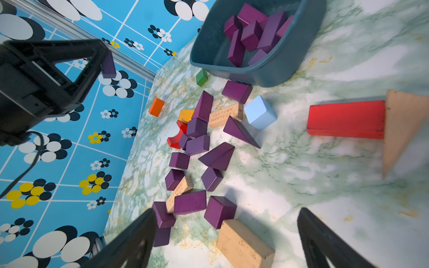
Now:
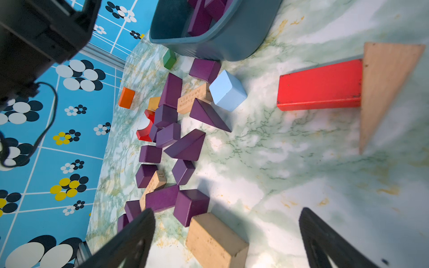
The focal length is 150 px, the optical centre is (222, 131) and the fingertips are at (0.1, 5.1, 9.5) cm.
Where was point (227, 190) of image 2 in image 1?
[255, 200]
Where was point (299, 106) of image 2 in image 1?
[327, 133]
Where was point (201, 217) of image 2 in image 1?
[231, 222]
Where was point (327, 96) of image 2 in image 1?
[352, 128]
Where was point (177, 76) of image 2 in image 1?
[209, 94]
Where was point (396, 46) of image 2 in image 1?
[414, 96]
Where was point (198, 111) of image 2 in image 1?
[232, 127]
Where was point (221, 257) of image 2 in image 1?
[252, 258]
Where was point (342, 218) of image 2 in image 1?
[366, 234]
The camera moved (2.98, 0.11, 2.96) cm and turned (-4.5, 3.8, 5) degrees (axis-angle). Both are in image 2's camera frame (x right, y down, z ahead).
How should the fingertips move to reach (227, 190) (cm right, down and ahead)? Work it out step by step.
Match in image 1: (255, 200)
Lens distortion: small
With the camera's turn undone = (255, 200) rotated by (4.5, -3.8, -5) degrees = (249, 183)
Parallax in x = 249 − 227 = 22 px
Pixels from centre = 249 − 222 = 27 px
Depth = (focal length × move right − pixels from centre × move ahead) / parallax = (150 × 2.98 − 27 × 2.96) / 22 = (447 − 79.92) / 22 = 367.08 / 22 = 16.7 cm
Right of the camera ≈ 0.5 cm
Down from the camera ≈ 6.2 cm
Offset = (right, down, depth) − fingertips = (0.5, 6.2, 16.7) − (0.1, 5.1, 9.5) = (0.4, 1.1, 7.2) cm
Between the fingers? no
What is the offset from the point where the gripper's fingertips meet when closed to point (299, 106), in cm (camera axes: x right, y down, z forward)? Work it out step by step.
Match in image 1: (327, 133)
Lens distortion: small
With the camera's turn undone = (327, 133) rotated by (4.5, -3.8, -5) degrees = (313, 113)
Parallax in x = 313 − 299 = 14 px
Pixels from centre = 313 − 222 = 91 px
Depth = (focal length × move right − pixels from centre × move ahead) / parallax = (150 × 2.98 − 91 × 2.96) / 14 = (447 − 269.36) / 14 = 177.64 / 14 = 12.7 cm
Right of the camera ≈ 6.4 cm
Down from the camera ≈ -1.9 cm
Offset = (right, down, depth) − fingertips = (6.4, -1.9, 12.7) − (0.1, 5.1, 9.5) = (6.3, -7.0, 3.2) cm
Between the fingers? no
